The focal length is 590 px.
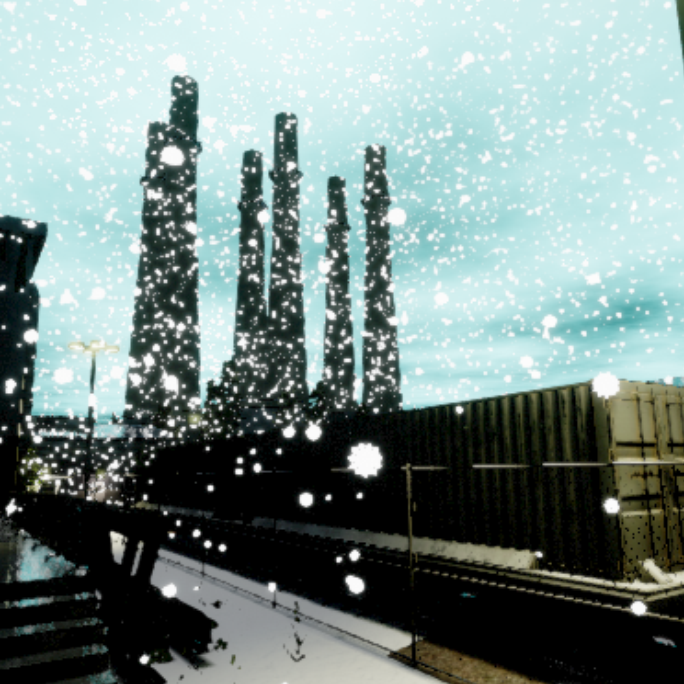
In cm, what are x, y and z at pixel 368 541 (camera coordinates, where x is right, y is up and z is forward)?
(55, -410, 1175)

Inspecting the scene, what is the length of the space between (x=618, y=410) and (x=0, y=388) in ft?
94.1

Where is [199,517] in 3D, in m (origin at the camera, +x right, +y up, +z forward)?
(-4.93, -6.18, 20.23)

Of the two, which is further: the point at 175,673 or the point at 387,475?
the point at 387,475

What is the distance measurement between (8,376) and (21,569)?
22.0 meters

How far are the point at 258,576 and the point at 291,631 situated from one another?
17.8ft

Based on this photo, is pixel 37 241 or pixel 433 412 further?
pixel 37 241

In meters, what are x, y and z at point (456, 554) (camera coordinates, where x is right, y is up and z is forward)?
(1.93, -3.58, 9.61)

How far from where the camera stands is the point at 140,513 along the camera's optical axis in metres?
9.39

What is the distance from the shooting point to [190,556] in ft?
69.0

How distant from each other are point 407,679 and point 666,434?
5270mm

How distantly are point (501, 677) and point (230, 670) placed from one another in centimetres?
419

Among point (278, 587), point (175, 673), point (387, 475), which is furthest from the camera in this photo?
point (278, 587)

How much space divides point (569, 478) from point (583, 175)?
12.4 metres

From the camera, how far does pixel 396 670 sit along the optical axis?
8.93m

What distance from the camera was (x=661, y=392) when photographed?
857 centimetres

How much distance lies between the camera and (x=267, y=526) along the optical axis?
51.6 feet

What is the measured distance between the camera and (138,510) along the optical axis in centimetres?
1043

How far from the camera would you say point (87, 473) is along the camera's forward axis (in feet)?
98.8

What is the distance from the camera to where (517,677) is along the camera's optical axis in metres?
8.17

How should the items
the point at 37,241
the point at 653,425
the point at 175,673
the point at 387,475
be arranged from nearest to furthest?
1. the point at 653,425
2. the point at 175,673
3. the point at 387,475
4. the point at 37,241

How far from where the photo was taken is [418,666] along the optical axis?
8959 mm

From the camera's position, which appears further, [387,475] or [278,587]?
[278,587]
